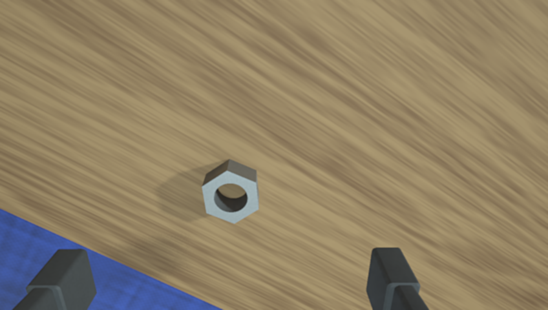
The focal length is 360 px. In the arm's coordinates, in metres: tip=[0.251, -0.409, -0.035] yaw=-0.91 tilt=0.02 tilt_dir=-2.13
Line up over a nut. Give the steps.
Nut: at (227, 204)
Where the gripper would land: (237, 217)
Gap right in the image ~ -0.005 m
Gap up in the image ~ 0.002 m
Image right, in the arm's axes = (cos(yaw), sin(yaw)) = (cos(-0.91), sin(-0.91)) = (0.614, -0.790)
Image up, in the arm's axes = (-sin(yaw), cos(yaw)) = (0.790, 0.614)
Move = gap right * image right + gap up * image up = -0.005 * (0.614, -0.790) + 0.002 * (0.790, 0.614) = (-0.001, 0.005) m
Target = tip + move = (0.251, -0.409) + (-0.001, 0.005) = (0.250, -0.404) m
Length of the move = sqrt((-0.001)**2 + 0.005**2) = 0.005 m
Already lined up (within 0.02 m)? 0.005 < 0.02, so yes
